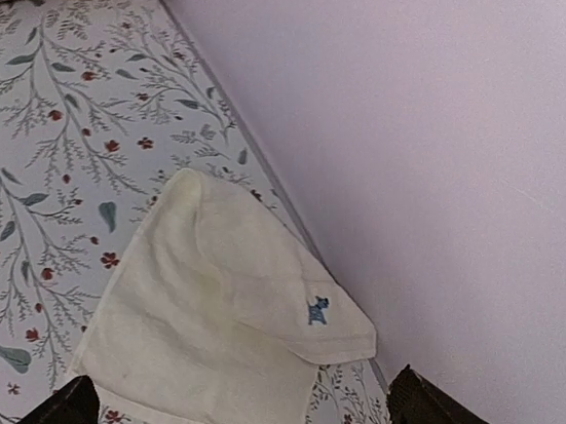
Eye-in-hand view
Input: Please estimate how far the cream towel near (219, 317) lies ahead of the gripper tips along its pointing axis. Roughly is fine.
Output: 20 cm
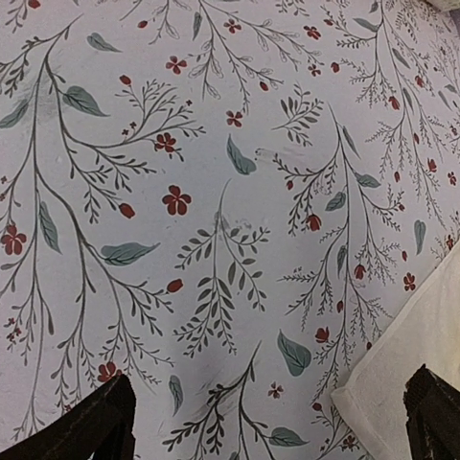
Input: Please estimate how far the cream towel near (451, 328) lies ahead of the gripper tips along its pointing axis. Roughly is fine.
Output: 15 cm
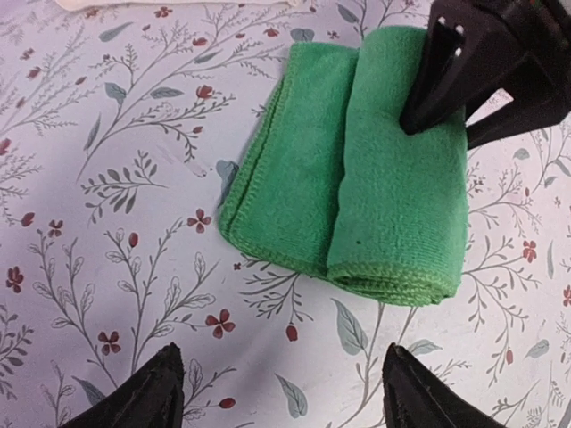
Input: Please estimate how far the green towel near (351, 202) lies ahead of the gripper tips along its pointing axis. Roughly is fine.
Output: 6 cm
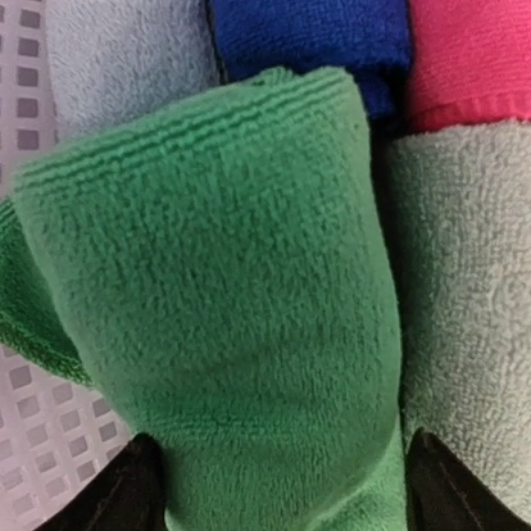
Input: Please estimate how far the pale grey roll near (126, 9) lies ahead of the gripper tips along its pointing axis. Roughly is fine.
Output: 5 cm
